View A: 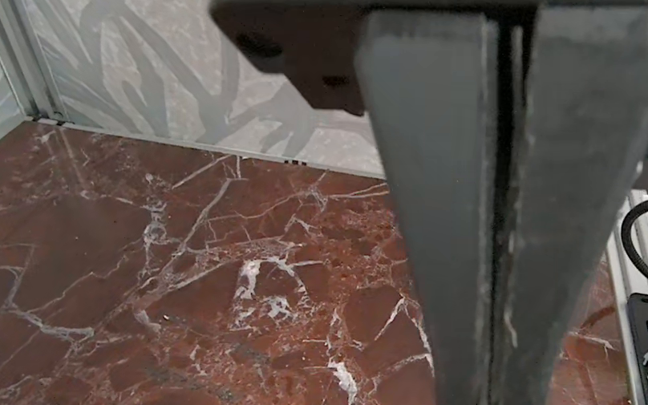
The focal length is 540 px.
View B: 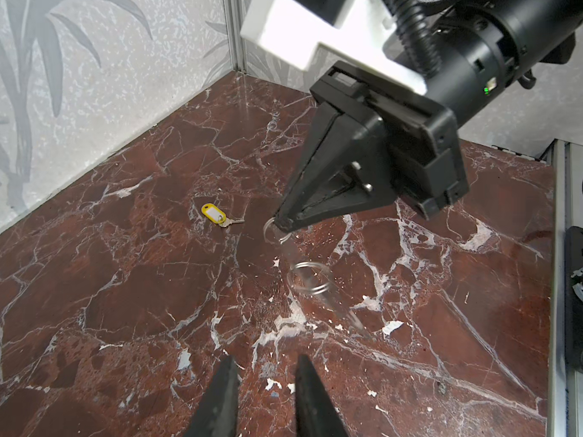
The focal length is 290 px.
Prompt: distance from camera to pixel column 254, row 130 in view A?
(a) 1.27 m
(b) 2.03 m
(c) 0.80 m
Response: c

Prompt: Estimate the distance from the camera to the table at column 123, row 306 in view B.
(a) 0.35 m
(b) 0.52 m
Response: a

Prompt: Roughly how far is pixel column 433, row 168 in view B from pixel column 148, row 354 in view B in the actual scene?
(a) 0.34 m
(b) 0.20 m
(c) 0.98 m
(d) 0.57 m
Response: a

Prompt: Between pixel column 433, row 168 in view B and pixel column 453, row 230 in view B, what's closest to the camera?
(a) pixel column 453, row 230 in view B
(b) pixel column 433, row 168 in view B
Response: b

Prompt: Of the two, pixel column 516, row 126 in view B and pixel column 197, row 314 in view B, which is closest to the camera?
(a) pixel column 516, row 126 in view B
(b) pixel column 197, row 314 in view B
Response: b

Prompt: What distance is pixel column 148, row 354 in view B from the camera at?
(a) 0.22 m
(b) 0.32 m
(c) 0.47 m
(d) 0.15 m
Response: b

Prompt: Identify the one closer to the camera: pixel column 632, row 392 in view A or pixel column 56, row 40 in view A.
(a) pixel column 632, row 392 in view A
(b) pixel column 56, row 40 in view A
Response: a

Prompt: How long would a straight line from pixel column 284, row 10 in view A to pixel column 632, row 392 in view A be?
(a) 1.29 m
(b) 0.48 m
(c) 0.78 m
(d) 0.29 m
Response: b

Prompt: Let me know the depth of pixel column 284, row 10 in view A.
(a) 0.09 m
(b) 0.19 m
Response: a

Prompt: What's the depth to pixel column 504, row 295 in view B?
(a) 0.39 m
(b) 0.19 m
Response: a

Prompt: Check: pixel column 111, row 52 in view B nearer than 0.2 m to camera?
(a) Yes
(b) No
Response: b

